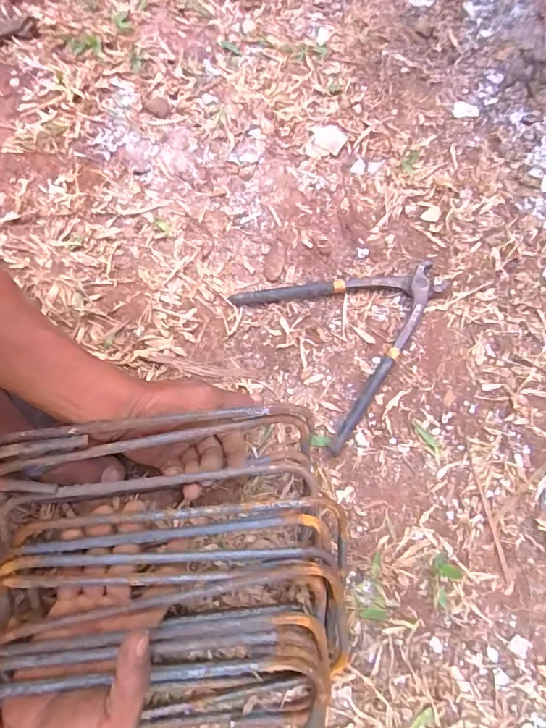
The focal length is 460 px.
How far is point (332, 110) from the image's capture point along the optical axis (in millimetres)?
603

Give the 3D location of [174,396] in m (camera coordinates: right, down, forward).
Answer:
(-0.077, 0.025, 0.360)

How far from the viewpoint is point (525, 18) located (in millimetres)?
628

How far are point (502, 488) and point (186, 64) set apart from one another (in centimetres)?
66.8

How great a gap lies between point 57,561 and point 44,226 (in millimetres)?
360

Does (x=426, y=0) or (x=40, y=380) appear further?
(x=426, y=0)

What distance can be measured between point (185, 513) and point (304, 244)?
326mm

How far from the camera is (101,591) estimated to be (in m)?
0.332

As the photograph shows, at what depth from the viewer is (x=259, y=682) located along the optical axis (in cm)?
36.1

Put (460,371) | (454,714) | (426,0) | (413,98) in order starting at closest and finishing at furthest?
(454,714)
(460,371)
(413,98)
(426,0)

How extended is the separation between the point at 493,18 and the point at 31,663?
887 mm

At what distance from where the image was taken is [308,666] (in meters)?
0.303

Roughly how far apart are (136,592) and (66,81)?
0.619 metres

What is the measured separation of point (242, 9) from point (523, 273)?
570 mm

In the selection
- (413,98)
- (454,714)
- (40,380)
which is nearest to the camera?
(40,380)

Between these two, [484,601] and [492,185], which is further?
[492,185]

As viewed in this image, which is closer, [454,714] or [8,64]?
[454,714]

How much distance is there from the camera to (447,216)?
531 mm

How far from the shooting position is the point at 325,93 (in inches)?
24.25

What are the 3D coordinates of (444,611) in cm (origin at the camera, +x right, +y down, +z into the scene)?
(14.2, 20.6, 38.2)

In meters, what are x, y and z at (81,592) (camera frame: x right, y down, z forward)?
(-0.138, 0.164, 0.331)

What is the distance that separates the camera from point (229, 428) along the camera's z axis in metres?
0.358

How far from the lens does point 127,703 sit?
27.1cm
